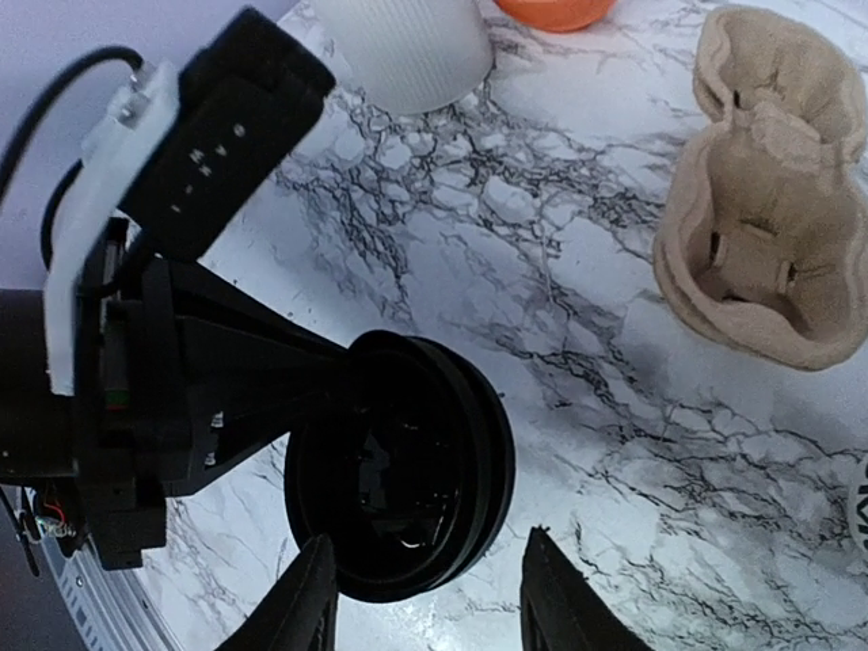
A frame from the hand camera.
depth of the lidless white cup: 26.5 centimetres.
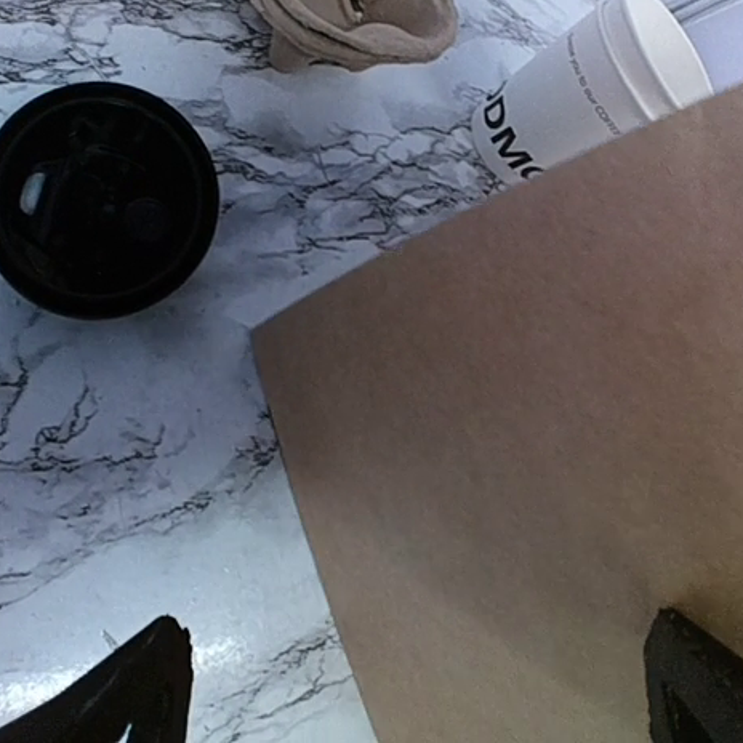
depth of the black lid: 17.0 centimetres.
